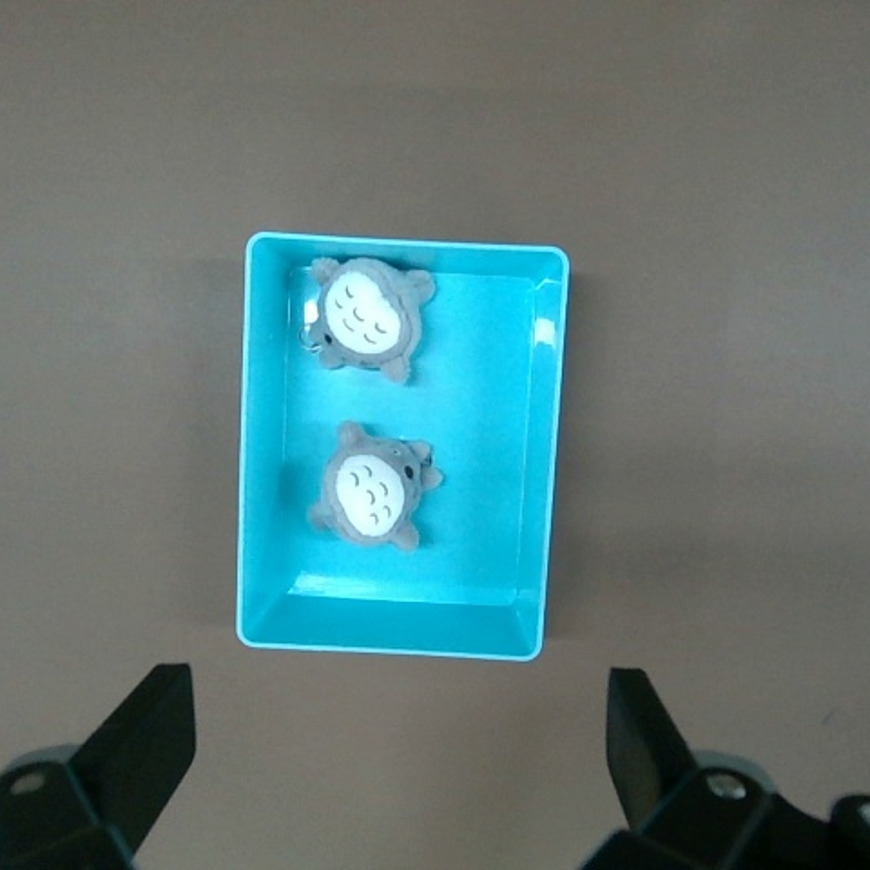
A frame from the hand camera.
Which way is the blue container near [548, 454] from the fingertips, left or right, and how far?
Something like 3.6 inches right.
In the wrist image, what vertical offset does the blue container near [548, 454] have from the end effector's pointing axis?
Shift 0.7 inches up to line up.
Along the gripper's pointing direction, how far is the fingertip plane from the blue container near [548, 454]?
Close to 15.5 inches.
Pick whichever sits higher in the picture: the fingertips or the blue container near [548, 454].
In the picture, the blue container near [548, 454] appears higher than the fingertips.
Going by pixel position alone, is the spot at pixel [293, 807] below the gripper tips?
Yes.
